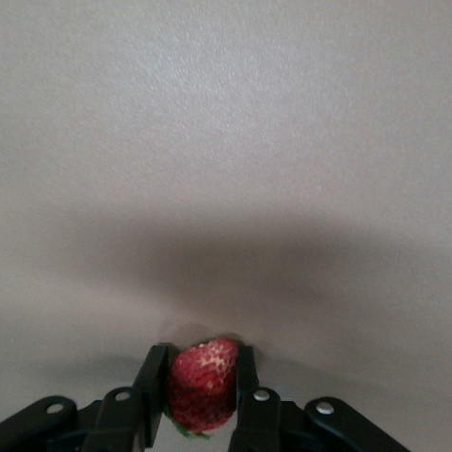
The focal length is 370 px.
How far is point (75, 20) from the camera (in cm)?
13.5
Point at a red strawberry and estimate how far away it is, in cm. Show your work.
Position in the image: (201, 384)
Edges: (199, 433), (203, 342)
Size in pixels = √((203 − 199)² + (433 − 342)²) = 91 px
Real size ≈ 3.4 cm
Depth = focal length × real size / size in pixels = 370 × 3.4 / 91 = 13.8 cm
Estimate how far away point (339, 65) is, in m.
0.133
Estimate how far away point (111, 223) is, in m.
0.147
